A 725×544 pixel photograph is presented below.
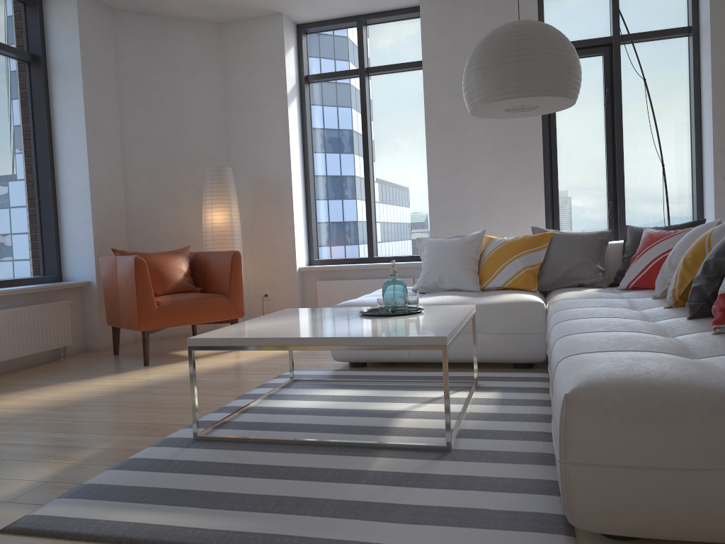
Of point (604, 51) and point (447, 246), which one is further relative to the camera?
point (604, 51)

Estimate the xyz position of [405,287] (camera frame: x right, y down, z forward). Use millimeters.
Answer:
(220, 78, 3228)

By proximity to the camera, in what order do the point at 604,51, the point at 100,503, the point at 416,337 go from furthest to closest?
the point at 604,51 > the point at 416,337 > the point at 100,503

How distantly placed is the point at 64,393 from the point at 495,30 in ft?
10.4

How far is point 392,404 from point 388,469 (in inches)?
33.8

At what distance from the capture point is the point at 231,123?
611 centimetres

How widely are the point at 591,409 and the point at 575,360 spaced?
39 cm

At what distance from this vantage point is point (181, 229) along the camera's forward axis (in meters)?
5.93

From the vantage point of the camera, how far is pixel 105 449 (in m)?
2.62

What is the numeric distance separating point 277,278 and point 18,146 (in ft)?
8.04

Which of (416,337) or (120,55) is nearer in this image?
(416,337)

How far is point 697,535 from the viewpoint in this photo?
1.51 m

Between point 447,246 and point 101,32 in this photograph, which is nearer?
point 447,246

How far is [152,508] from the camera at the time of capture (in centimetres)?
195

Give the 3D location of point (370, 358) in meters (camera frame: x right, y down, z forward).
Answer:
(0.05, 0.55, 3.96)

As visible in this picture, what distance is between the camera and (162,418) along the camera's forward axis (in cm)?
306

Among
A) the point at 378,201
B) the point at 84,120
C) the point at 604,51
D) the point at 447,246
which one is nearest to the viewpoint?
the point at 447,246

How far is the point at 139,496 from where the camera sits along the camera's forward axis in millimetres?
2063

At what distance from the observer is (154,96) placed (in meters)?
5.79

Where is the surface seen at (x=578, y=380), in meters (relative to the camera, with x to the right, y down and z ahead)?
(0.57, 0.28, 1.65)

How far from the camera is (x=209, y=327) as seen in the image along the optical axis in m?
6.06

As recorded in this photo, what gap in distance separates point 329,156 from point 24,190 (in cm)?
277

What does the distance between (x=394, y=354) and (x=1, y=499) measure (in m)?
2.29
